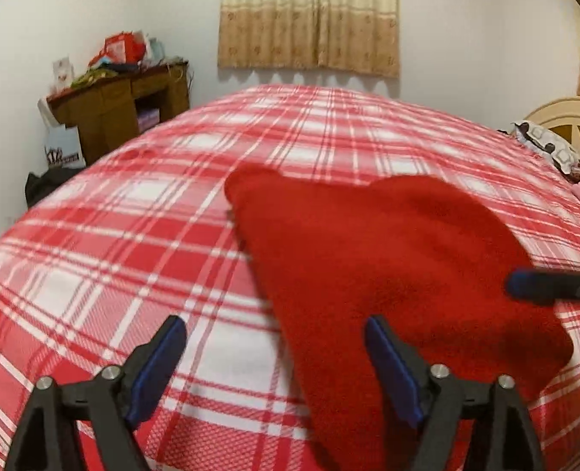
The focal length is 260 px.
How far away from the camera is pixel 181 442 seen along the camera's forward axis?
9.3 centimetres

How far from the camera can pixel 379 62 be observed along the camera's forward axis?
5.447ft

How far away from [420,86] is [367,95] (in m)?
1.141

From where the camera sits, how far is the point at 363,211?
0.636 feet

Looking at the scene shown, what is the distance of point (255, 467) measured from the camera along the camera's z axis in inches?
3.54

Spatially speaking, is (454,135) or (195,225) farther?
(454,135)

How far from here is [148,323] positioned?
0.145m

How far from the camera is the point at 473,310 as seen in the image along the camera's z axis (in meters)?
0.115

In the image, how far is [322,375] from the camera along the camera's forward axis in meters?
0.110

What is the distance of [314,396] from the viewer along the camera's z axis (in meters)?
0.105

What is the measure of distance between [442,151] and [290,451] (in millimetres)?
585

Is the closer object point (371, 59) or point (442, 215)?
point (442, 215)

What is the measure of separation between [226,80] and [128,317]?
2.374 m

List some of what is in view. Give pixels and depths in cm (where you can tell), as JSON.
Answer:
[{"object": "curtain", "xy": [310, 13]}, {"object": "headboard", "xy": [579, 124]}, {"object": "small red fleece garment", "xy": [387, 256], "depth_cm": 15.2}, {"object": "wooden desk", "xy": [118, 102], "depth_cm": 121.4}]

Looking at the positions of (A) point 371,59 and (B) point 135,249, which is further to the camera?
(A) point 371,59

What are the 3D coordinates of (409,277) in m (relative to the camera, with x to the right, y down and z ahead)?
(0.069, 0.023, 0.138)

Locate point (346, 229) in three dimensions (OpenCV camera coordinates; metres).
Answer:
(0.038, -0.004, 0.172)

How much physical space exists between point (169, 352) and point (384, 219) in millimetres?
165
